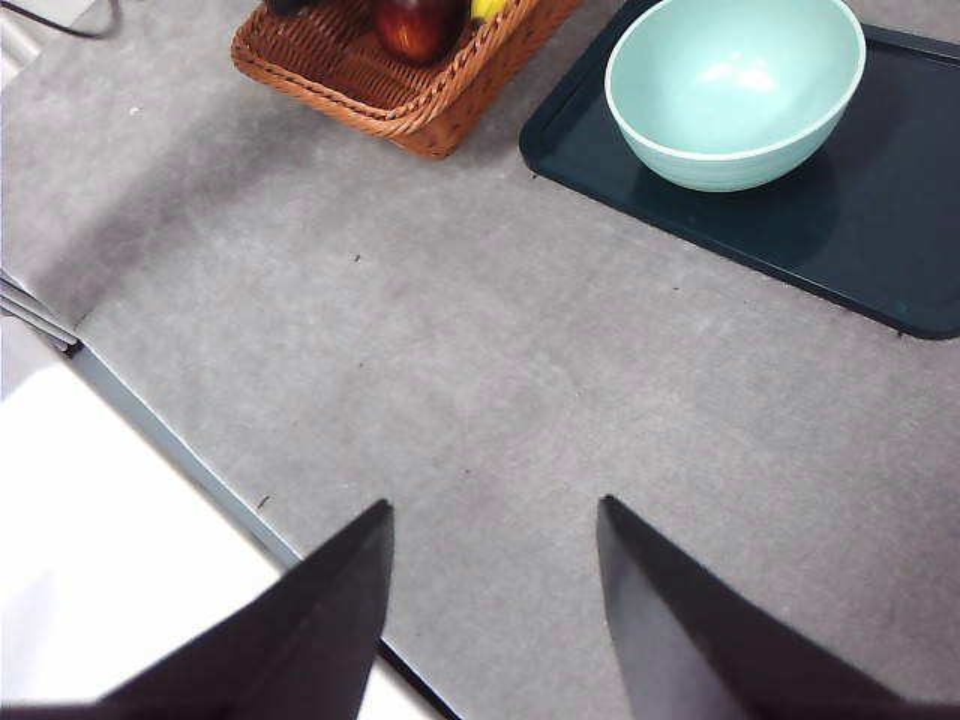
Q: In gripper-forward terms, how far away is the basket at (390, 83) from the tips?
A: 41.4 centimeters
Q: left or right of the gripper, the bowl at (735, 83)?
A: Right
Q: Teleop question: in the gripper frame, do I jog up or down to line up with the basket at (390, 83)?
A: Up
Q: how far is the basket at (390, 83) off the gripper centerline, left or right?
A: Left: 7.2 centimeters
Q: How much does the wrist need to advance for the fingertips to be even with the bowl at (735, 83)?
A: 31.2 centimeters
